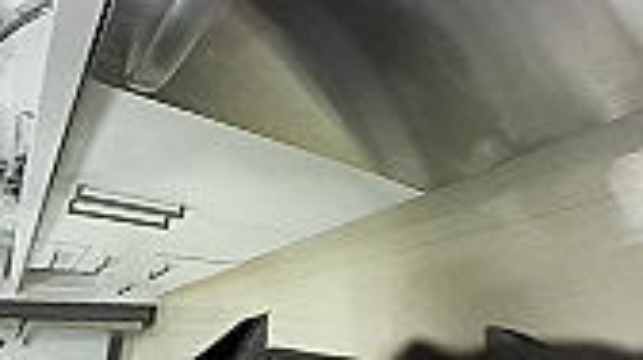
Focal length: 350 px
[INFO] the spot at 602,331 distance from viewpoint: 62.7 cm.
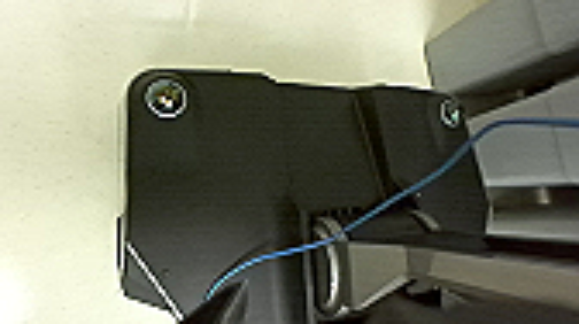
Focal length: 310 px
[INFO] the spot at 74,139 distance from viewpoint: 63.4 cm.
